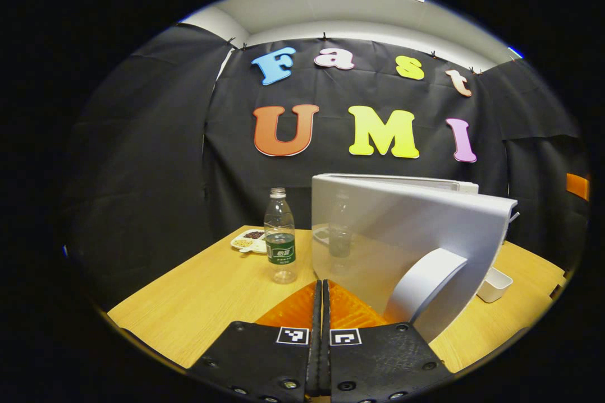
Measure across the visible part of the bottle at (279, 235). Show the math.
Physical span ≈ 5.9 cm
Opposite edges: (263, 236), (294, 235)
Apparent span = √((294 - 263)² + (236 - 235)²) = 31 px
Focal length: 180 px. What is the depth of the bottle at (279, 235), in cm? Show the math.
Depth = focal length · physical span / apparent span = 180 · 5.9 / 31 = 34.3 cm
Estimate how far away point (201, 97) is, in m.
0.530
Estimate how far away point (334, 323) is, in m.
0.081
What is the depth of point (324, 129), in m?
0.721
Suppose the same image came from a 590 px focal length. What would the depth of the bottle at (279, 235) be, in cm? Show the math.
Depth = focal length · physical span / apparent span = 590 · 5.9 / 31 = 112.3 cm
